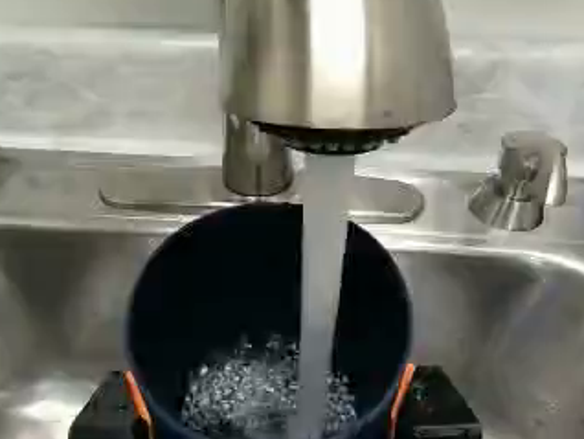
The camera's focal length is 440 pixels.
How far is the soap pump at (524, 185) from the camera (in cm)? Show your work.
True size: about 7.1 cm
Edges: (500, 229), (551, 138)
Size in pixels = sqrt((551 - 500)^2 + (229 - 138)^2) = 104 px
Distance from the camera = focal length * true size / size in pixels = 440 * 7.1 / 104 = 30.0 cm
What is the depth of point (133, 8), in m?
0.369
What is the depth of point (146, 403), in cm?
11.5
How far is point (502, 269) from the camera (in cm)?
31.7
